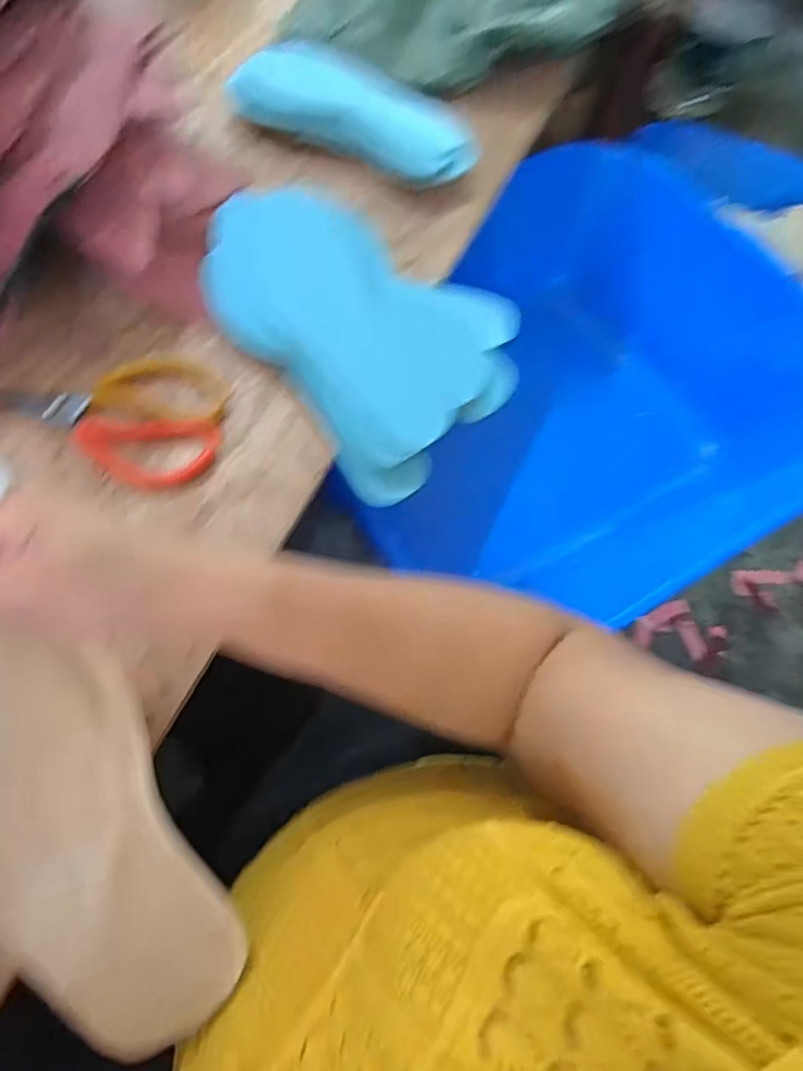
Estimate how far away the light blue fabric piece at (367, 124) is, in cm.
55.6
